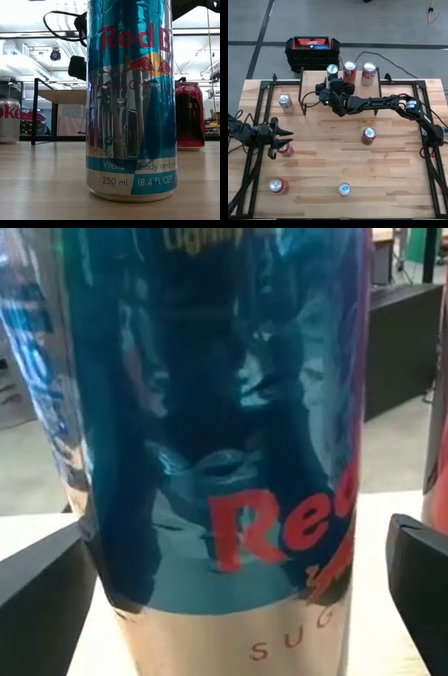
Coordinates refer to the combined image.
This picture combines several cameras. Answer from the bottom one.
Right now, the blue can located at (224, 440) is 56 millimeters from the gripper tips.
